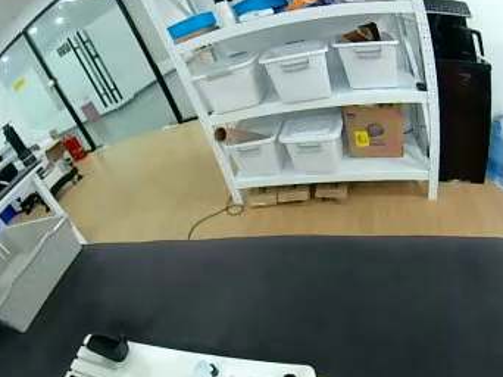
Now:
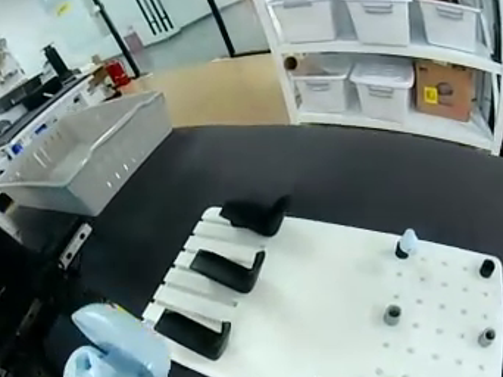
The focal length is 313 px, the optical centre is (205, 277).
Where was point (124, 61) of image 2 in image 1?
[79, 134]
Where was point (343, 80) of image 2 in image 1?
[273, 142]
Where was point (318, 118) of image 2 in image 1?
[255, 182]
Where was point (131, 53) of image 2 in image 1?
[87, 125]
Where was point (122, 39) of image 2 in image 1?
[77, 111]
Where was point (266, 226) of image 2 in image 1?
[116, 354]
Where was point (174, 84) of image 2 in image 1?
[126, 157]
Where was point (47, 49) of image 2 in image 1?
[6, 128]
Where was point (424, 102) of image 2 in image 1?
[356, 147]
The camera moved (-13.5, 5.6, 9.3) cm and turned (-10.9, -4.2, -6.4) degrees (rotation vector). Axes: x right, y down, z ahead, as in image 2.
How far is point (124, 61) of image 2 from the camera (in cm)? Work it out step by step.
Same point in image 1: (79, 134)
Lens distortion: too large to triangulate
Depth by eye ≈ 357.0 cm
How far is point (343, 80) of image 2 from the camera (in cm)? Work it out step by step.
Same point in image 1: (273, 142)
Lens distortion: too large to triangulate
Depth by eye ≈ 119.9 cm
